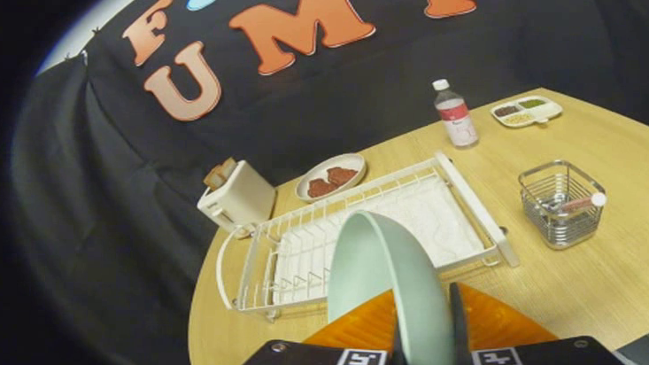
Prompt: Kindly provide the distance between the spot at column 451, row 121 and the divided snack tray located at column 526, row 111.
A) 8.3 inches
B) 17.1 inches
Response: A) 8.3 inches

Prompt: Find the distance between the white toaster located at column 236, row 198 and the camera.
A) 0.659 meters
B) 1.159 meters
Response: A) 0.659 meters

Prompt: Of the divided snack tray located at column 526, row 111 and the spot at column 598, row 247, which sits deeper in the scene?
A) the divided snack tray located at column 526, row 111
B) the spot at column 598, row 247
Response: A) the divided snack tray located at column 526, row 111

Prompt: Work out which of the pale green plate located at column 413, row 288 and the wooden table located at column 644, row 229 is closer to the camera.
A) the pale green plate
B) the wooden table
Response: A) the pale green plate

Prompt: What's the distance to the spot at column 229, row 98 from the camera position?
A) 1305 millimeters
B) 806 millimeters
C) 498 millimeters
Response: B) 806 millimeters

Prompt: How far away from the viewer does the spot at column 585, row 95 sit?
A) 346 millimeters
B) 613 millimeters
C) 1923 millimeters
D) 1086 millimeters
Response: B) 613 millimeters

